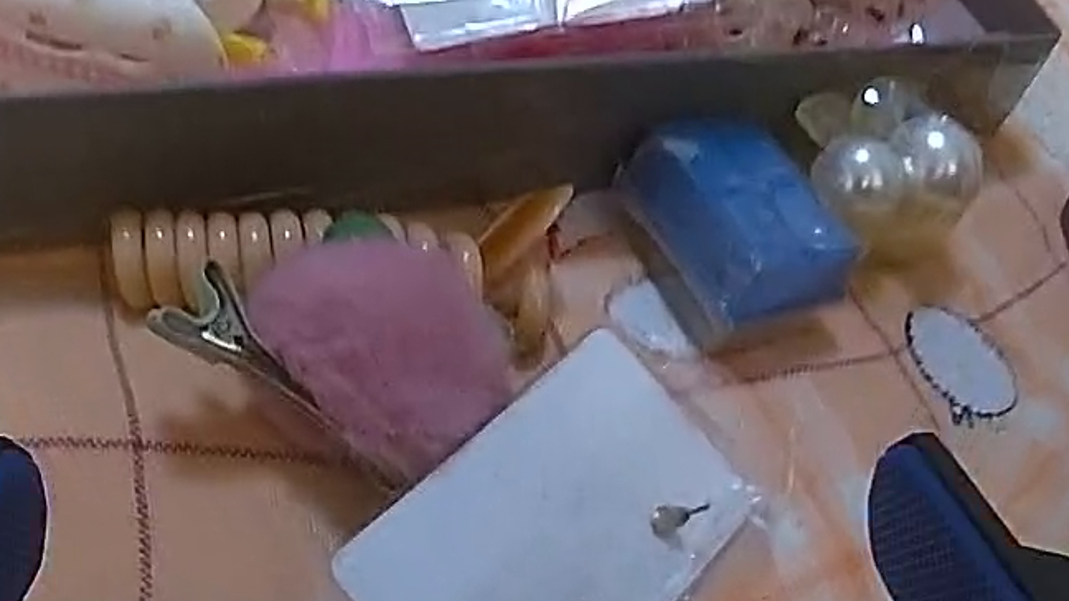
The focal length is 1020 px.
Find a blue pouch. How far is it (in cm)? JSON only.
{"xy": [743, 220], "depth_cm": 18.2}
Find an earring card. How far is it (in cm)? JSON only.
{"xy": [556, 600], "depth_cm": 13.2}
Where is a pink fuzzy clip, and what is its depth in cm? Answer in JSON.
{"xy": [380, 352], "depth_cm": 13.9}
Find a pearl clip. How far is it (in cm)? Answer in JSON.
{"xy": [908, 162], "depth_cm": 20.0}
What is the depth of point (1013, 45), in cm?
22.5
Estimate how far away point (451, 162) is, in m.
0.188
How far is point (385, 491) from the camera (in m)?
0.151
